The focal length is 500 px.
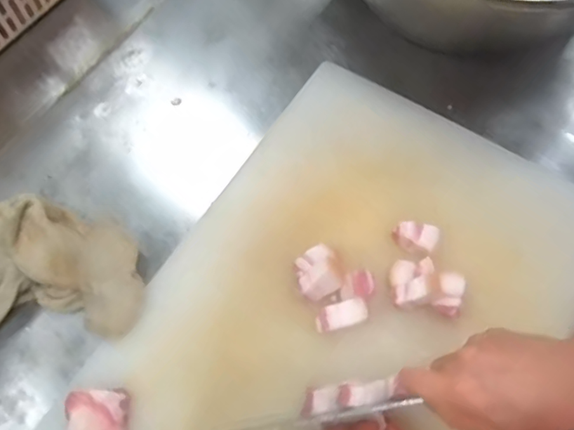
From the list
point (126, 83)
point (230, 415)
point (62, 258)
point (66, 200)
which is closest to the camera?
point (230, 415)

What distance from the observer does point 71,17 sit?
2.256ft

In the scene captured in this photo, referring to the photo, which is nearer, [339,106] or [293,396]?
[293,396]

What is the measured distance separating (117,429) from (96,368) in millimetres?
58

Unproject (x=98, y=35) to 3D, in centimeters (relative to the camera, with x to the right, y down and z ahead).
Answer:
(-27.4, -26.0, 72.3)

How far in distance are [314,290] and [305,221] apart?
0.277 feet

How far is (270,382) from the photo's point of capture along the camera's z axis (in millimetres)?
438

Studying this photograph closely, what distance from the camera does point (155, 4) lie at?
2.142ft

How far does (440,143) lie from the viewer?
528mm

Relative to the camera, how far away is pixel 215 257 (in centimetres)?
48.3

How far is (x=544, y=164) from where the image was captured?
20.76 inches

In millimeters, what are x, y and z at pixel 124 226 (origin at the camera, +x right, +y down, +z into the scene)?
(-169, 12, 522)

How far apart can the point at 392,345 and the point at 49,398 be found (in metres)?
0.319

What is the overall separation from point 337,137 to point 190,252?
0.639 ft

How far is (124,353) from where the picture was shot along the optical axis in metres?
0.453

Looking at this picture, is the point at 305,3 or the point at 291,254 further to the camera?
the point at 305,3

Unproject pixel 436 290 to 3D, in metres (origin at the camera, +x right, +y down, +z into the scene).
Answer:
(0.133, 0.067, 0.443)

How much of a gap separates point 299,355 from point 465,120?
0.325 meters

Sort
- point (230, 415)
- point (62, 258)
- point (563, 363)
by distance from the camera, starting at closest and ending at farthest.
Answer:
1. point (563, 363)
2. point (230, 415)
3. point (62, 258)

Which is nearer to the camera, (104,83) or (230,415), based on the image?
(230,415)

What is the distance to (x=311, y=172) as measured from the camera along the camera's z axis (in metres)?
0.521

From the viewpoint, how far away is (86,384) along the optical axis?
1.450 ft

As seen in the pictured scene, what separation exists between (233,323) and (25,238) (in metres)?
0.223
